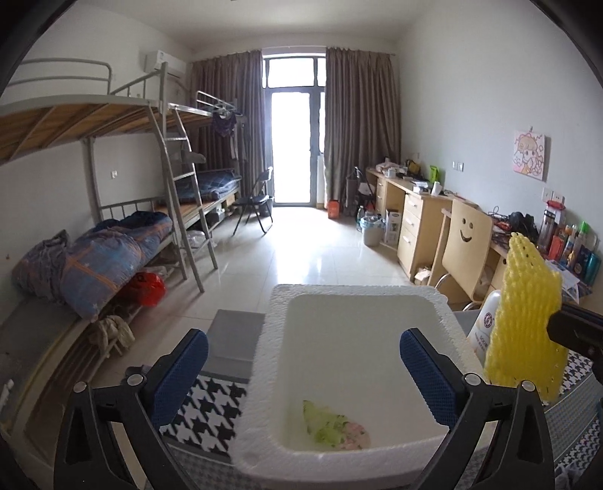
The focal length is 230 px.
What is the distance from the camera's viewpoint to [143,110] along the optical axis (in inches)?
43.12

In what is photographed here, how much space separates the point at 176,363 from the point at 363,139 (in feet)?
12.116

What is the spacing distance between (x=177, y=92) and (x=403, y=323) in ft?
13.491

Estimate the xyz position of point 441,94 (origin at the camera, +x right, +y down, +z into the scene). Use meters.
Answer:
(1.484, -1.809, 1.661)

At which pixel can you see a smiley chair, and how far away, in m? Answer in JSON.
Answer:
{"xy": [467, 249], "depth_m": 0.967}

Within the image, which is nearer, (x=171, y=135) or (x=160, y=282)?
(x=160, y=282)

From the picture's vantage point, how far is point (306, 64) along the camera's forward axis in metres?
2.680

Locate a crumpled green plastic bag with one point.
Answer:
(334, 430)

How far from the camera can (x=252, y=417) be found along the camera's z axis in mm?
110

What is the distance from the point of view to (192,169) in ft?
5.286

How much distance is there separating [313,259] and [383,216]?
0.990 m

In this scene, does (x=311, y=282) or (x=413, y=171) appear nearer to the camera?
(x=311, y=282)

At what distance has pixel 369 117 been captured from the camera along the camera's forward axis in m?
2.929

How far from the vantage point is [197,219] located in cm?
201.8

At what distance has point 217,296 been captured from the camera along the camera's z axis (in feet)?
5.481

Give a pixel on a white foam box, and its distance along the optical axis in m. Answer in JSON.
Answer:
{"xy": [354, 289], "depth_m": 0.221}

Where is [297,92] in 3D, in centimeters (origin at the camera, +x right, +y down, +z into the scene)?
(-9.0, -265.4, 291.9)

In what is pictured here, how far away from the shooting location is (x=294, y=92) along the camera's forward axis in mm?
2913

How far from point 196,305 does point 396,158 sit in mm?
3361

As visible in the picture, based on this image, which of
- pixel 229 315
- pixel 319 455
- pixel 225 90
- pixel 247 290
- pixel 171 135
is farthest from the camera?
pixel 225 90

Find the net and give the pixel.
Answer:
(524,320)
